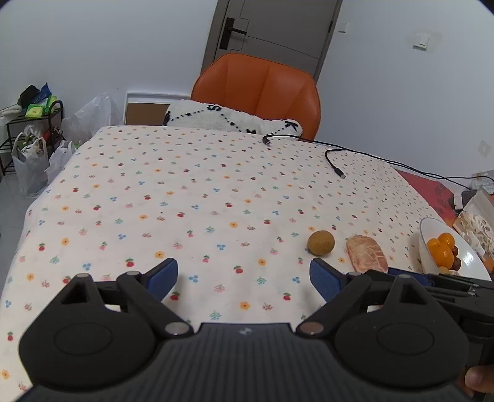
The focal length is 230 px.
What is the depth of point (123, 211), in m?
0.203
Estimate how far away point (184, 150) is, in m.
0.327
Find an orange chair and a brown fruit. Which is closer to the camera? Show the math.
Orange chair: at (256, 93), depth ~ 80.5 cm
Brown fruit: at (320, 243), depth ~ 21.3 cm
Comparison: 21.3 < 80.5
Closer: brown fruit
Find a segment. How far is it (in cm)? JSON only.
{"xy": [366, 254], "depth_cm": 21.2}
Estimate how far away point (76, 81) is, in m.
1.070
